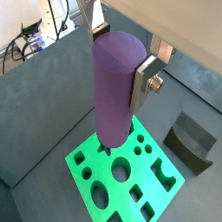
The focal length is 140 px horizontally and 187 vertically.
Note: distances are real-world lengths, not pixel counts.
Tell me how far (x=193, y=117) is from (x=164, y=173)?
0.808 feet

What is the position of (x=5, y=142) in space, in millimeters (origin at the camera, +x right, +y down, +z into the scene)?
(-274, 61, 358)

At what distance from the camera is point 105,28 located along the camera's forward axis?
0.135 m

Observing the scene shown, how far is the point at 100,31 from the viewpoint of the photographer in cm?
13.4

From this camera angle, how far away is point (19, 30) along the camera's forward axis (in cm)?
68.2

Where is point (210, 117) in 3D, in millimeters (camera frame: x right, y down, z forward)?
(382, 16, 504)

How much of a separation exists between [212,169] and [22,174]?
1.895ft

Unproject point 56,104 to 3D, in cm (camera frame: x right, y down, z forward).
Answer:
(-16.7, -1.8, 43.9)

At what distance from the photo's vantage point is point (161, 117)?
502mm

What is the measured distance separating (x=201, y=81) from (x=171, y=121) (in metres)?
0.182

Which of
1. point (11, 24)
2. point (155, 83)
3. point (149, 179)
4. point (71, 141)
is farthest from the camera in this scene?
point (11, 24)

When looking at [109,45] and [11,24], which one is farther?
[11,24]

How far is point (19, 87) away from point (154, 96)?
1.532ft

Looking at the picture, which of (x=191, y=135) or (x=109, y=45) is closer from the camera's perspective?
(x=109, y=45)

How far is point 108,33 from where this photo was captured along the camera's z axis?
13.3 centimetres

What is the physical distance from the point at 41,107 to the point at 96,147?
0.624 feet

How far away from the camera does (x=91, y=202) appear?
328 mm

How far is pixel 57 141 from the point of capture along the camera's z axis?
0.446 m

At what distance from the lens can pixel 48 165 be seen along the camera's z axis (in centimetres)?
42.0

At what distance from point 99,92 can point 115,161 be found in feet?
0.958

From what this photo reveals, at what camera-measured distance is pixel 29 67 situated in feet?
1.255

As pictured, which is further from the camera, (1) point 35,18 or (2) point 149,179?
(1) point 35,18

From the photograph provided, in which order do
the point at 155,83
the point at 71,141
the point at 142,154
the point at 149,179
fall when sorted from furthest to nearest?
the point at 71,141 → the point at 142,154 → the point at 149,179 → the point at 155,83
